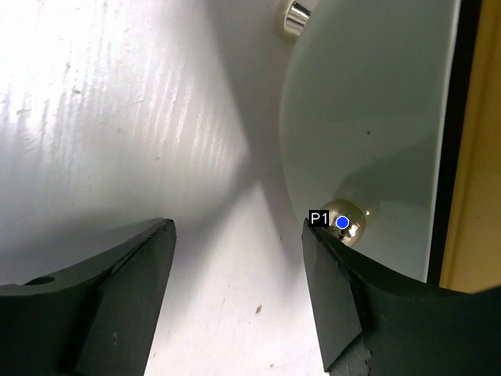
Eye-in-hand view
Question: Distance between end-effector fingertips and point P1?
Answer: roughly 5.0 cm

